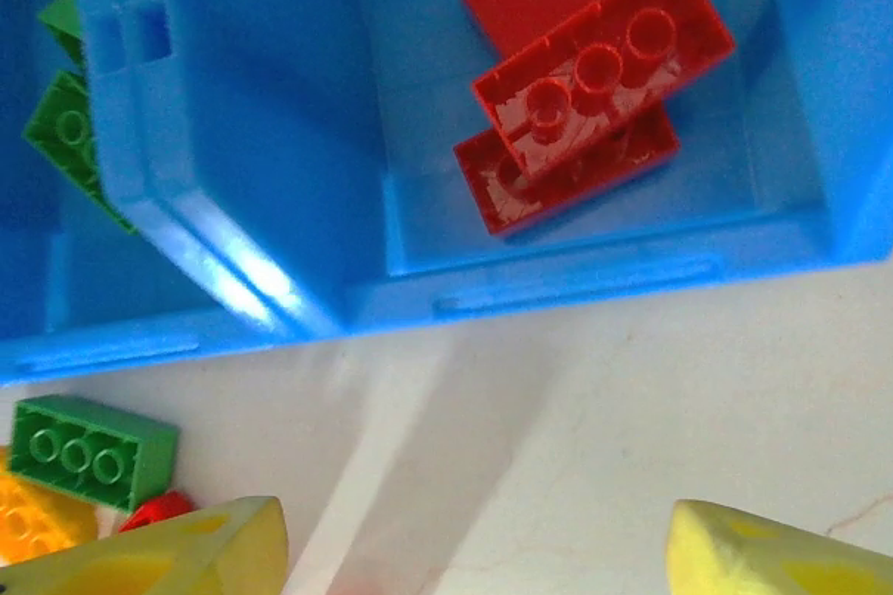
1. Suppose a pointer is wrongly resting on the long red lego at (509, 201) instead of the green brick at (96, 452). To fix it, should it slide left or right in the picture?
Left
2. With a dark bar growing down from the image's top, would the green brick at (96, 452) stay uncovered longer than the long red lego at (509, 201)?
Yes
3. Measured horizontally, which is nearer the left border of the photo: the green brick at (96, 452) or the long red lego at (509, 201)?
The green brick
